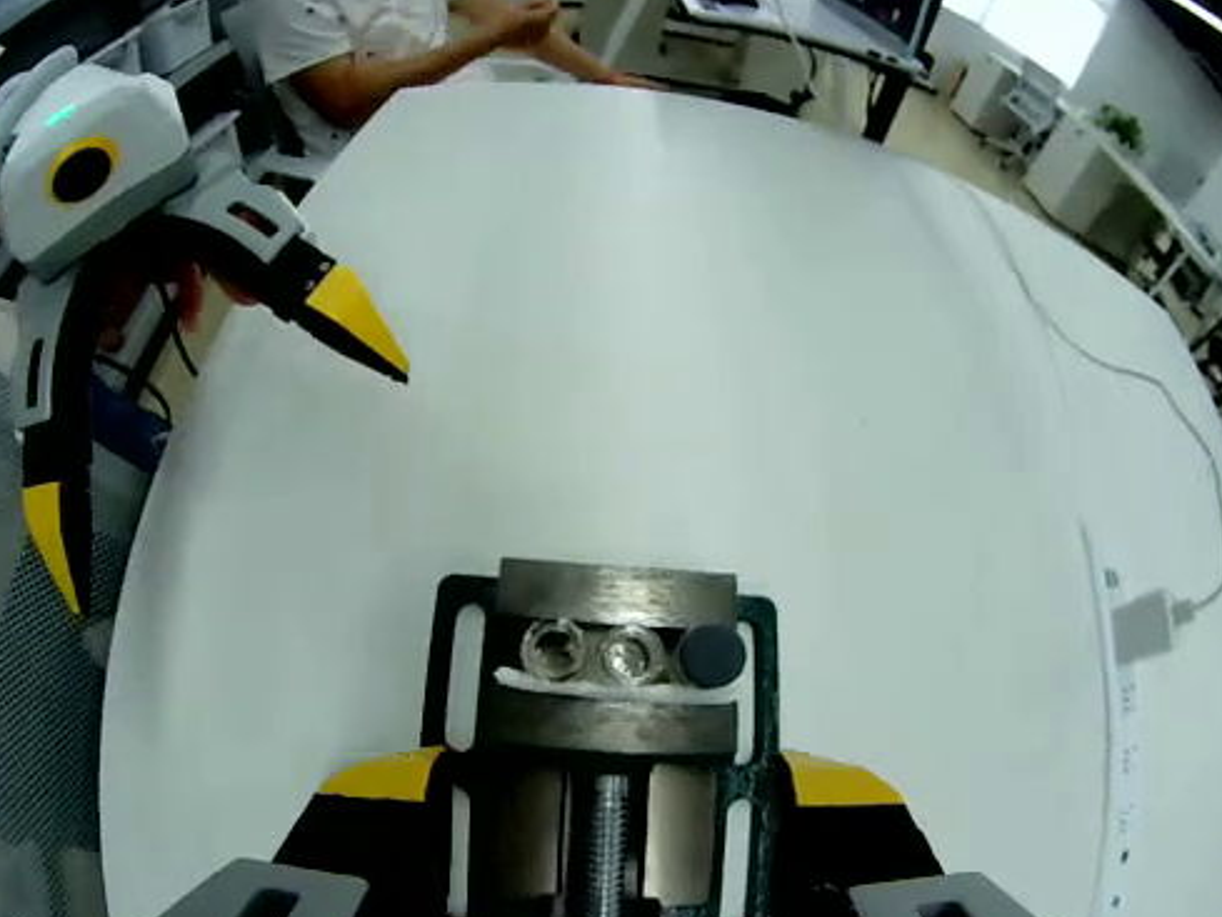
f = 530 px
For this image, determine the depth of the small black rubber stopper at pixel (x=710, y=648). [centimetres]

14.1 cm.

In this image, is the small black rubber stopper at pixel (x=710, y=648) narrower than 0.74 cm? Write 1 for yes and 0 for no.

0

